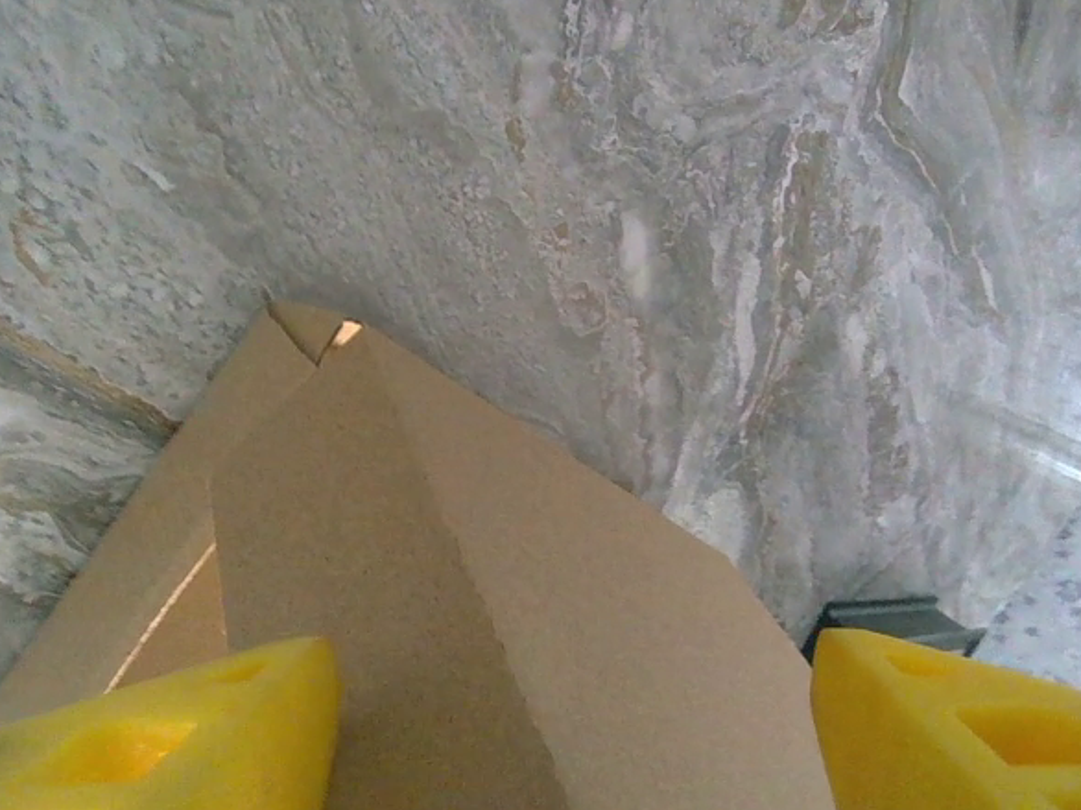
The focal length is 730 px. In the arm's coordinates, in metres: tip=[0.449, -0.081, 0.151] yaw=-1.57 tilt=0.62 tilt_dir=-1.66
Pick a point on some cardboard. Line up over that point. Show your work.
Cardboard: pixel (427, 508)
Spot straight below the gripper: (561, 661)
Error right in the image ≈ -0.006 m
Error up in the image ≈ 0.012 m
Image right, in the arm's axes = (cos(yaw), sin(yaw)) = (cos(-1.57), sin(-1.57)) = (0.001, -1.000)
Image up, in the arm's axes = (-sin(yaw), cos(yaw)) = (1.000, 0.001)
Move = error right × image right + error up × image up = -0.006 × (0.001, -1.000) + 0.012 × (1.000, 0.001) = (0.012, 0.006) m
Target = tip + move = (0.449, -0.081) + (0.012, 0.006) = (0.461, -0.075) m
Distance to move = √(0.012² + 0.006²) = 0.013 m
Lined up before moving (within 0.02 m)? 0.013 < 0.02, so yes
